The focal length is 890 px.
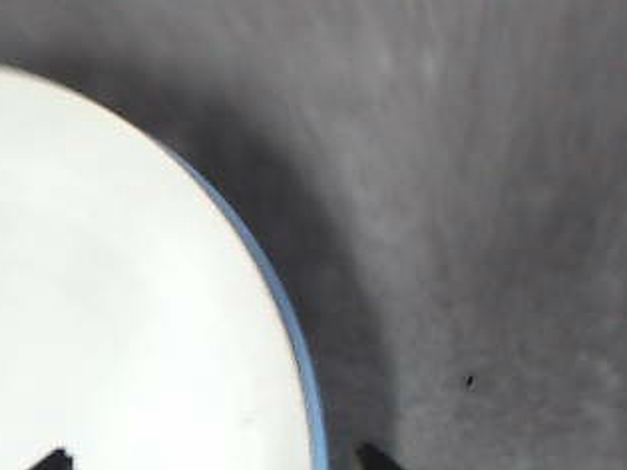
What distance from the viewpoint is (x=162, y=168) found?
0.20 metres

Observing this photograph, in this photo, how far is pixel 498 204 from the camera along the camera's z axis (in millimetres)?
217

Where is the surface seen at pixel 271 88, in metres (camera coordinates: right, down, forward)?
(-0.011, -0.039, 0.238)

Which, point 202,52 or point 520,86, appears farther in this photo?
point 202,52

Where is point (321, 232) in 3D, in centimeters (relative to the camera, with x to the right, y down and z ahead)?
(0.2, -0.1, 22.6)

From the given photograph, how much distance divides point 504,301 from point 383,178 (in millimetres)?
42

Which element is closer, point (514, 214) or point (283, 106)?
point (514, 214)

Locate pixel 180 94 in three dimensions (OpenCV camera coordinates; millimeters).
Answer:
(-37, -39, 245)

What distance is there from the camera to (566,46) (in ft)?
0.72

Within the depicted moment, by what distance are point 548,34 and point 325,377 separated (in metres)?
0.10

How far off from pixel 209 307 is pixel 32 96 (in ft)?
0.22

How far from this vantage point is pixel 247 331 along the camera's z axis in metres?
0.20

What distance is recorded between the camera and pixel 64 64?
0.26 m

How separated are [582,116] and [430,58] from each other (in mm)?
38

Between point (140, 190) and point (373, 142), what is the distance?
5.9 centimetres

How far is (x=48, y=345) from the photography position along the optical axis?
0.23 meters

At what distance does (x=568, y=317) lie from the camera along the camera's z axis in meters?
0.21

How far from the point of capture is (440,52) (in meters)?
0.23

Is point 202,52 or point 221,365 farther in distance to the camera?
point 202,52

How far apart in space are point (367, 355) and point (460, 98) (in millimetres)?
66

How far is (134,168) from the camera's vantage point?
0.686ft
